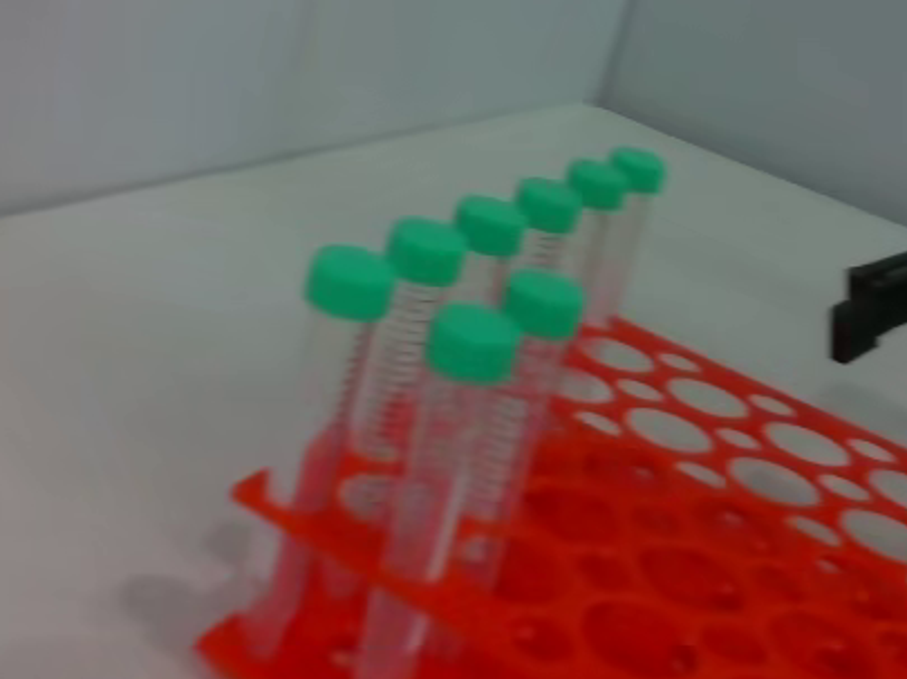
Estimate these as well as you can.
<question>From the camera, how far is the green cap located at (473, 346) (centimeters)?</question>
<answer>30 cm, roughly.</answer>
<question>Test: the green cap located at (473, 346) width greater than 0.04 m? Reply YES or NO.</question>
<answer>NO</answer>
